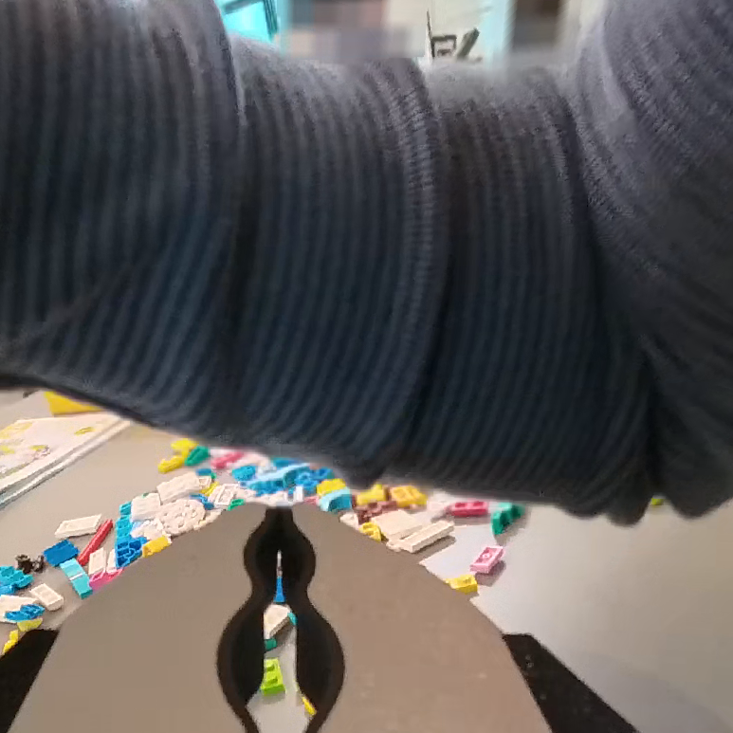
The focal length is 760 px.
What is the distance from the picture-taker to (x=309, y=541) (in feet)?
0.362

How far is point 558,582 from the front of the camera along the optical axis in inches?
11.33

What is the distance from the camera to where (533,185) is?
6.11 inches

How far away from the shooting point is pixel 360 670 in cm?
8.4

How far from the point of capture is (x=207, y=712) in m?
0.075

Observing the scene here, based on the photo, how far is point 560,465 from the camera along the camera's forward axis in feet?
0.535

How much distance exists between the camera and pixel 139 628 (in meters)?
0.088

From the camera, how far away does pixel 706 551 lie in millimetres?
293

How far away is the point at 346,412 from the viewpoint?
0.497 feet
